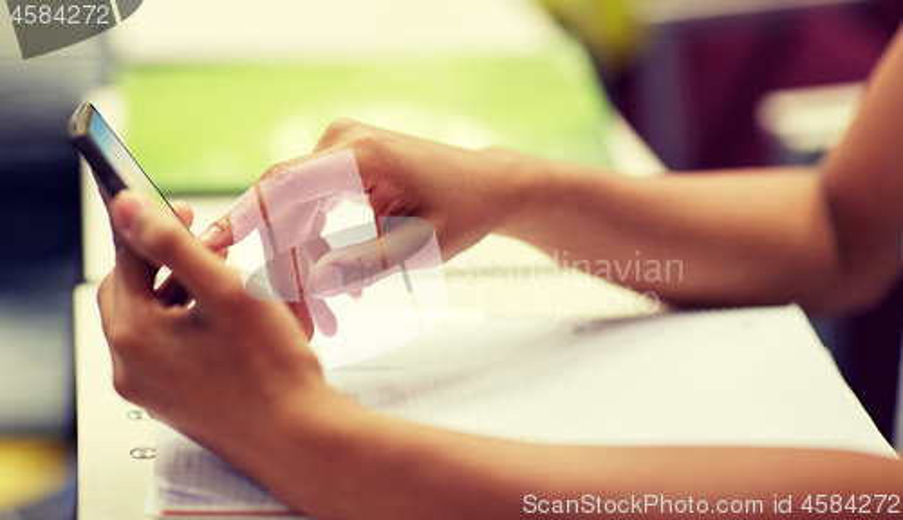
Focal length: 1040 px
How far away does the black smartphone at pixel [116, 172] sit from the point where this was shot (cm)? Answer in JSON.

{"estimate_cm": 59}

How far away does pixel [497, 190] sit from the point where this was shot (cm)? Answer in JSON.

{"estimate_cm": 75}

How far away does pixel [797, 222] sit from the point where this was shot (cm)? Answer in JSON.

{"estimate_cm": 86}

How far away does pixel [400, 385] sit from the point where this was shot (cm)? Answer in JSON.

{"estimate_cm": 69}

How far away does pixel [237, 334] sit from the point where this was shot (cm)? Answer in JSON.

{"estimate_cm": 56}

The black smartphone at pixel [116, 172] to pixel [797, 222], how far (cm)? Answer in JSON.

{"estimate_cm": 55}

